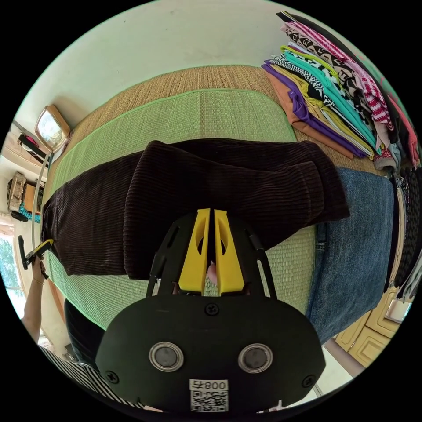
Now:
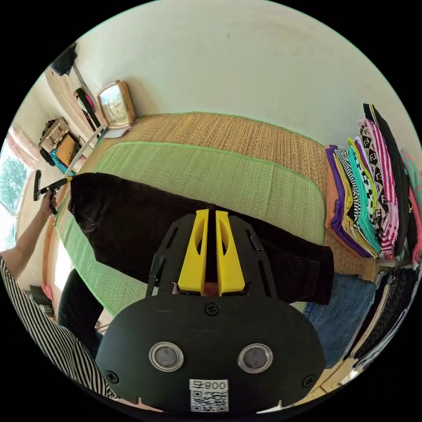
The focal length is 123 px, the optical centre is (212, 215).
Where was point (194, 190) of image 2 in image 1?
[121, 150]
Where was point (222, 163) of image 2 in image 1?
[144, 114]
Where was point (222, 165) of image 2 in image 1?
[145, 116]
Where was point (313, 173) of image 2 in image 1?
[253, 86]
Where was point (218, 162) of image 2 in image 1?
[140, 116]
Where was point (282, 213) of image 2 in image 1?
[224, 125]
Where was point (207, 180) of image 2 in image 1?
[131, 135]
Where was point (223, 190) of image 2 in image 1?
[147, 134]
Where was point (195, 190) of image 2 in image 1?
[121, 150]
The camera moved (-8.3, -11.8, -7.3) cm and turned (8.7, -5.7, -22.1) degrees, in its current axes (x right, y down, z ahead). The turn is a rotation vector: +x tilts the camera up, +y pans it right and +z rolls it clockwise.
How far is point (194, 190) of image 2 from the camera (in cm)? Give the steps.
Same point in image 1: (121, 150)
Lens distortion: too large to triangulate
Depth by eye: about 35.1 cm
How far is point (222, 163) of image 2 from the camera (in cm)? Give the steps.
Same point in image 1: (144, 114)
Lens distortion: too large to triangulate
Depth by eye: about 37.1 cm
